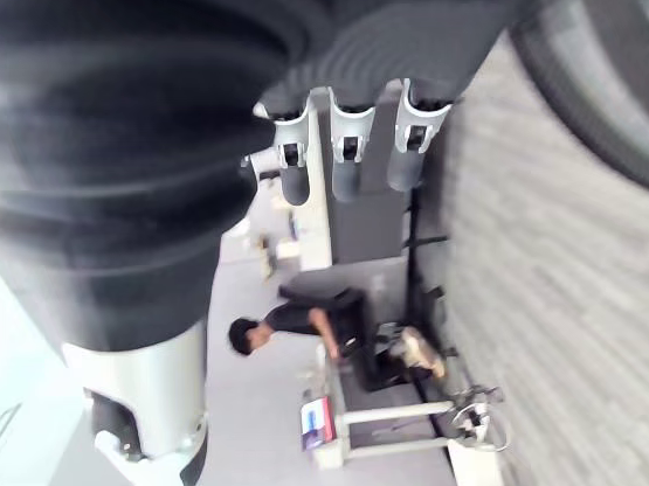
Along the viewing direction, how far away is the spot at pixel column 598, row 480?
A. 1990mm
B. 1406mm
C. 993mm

B.

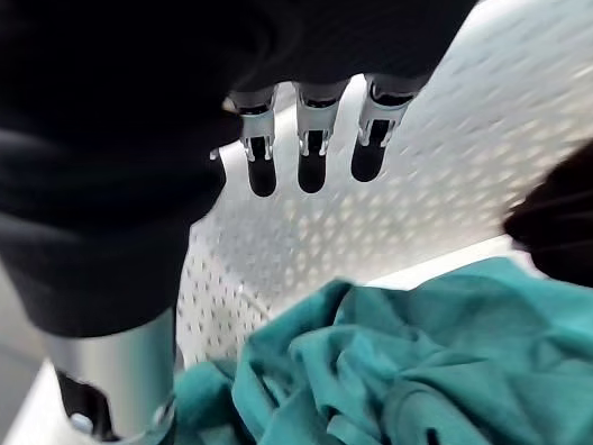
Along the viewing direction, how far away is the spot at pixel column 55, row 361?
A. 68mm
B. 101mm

A.

